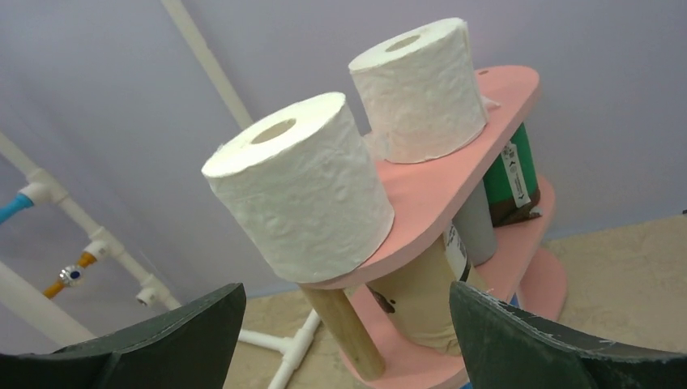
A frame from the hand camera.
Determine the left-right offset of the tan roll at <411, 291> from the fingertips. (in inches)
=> 2.3 in right, roughly.
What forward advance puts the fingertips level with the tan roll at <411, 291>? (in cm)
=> About 9.6 cm along the axis.
